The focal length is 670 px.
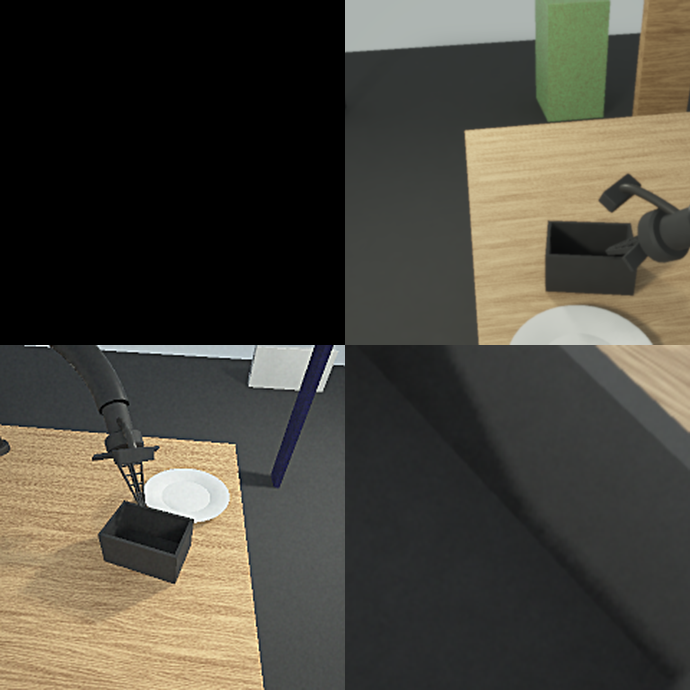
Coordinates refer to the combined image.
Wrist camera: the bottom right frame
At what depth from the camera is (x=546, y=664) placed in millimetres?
184

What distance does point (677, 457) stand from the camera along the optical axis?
12.7cm

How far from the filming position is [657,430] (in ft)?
0.422

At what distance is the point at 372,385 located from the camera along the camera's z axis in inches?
8.00

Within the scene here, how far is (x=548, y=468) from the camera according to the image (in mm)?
165

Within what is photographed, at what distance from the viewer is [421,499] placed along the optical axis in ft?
0.634

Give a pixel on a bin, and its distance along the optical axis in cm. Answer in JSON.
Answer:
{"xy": [397, 530], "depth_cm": 18.8}

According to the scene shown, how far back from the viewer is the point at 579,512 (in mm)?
168

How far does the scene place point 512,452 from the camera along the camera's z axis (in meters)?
0.174
